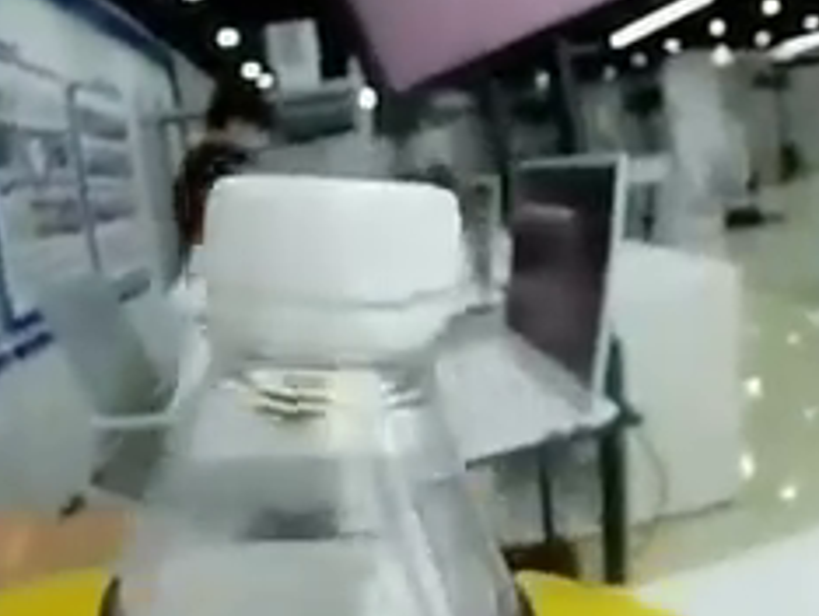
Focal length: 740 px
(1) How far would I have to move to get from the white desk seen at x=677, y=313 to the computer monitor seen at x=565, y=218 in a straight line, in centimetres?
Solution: Between the white desk seen at x=677, y=313 and the computer monitor seen at x=565, y=218, the distance is 136.0 centimetres.
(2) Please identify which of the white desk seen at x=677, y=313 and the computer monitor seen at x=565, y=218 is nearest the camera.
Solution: Looking at the white desk seen at x=677, y=313 and the computer monitor seen at x=565, y=218, the camera sits closer to the computer monitor.
